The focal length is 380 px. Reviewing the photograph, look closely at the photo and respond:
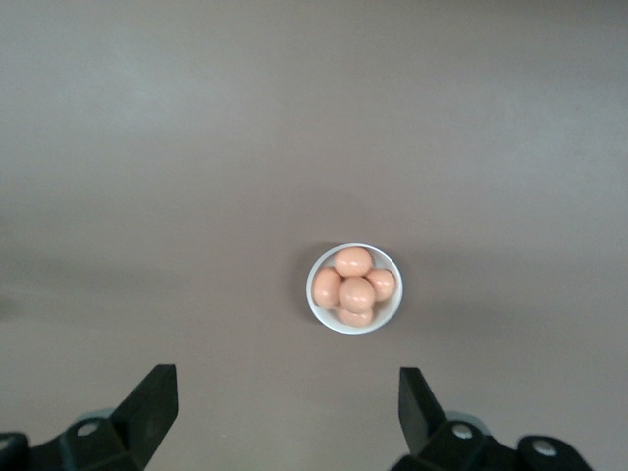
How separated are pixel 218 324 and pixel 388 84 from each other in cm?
39.0

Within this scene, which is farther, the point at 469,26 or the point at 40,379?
the point at 40,379

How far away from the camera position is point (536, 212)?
19.99 inches

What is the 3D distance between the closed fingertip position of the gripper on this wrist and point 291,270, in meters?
0.354

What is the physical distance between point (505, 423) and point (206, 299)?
482mm

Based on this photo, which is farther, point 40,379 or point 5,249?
point 40,379

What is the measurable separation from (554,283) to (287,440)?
1.479 feet

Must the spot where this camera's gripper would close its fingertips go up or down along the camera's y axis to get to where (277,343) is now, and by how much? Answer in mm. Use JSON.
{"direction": "down", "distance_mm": 92}

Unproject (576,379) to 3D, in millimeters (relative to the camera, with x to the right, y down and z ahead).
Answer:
(386, 211, 558)

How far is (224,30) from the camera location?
1.494 feet

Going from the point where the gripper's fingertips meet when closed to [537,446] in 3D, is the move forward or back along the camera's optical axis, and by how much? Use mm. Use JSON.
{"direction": "back", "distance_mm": 68}

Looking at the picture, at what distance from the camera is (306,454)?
1.882ft

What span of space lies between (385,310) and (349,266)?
79 mm

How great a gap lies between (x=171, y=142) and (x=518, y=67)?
44.7 centimetres

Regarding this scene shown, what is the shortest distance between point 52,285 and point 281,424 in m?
0.378

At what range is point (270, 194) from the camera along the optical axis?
1.627ft

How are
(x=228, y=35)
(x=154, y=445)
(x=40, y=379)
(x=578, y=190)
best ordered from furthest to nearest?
1. (x=40, y=379)
2. (x=578, y=190)
3. (x=228, y=35)
4. (x=154, y=445)

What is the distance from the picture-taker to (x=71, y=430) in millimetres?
104

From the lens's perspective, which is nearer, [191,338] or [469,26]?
[469,26]

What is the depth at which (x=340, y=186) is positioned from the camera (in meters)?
0.496

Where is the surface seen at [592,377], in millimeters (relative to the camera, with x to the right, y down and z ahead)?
(409, 208, 558)

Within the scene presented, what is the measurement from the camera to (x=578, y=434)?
0.575 m

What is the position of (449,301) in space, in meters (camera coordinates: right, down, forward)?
(0.187, 0.091, 0.530)

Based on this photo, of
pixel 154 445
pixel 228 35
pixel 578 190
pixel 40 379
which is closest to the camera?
pixel 154 445

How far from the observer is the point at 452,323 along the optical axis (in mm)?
537

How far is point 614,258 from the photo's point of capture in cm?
52.3

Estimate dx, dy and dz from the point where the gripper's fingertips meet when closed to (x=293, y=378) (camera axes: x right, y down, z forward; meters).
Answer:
(-0.022, 0.145, 0.385)
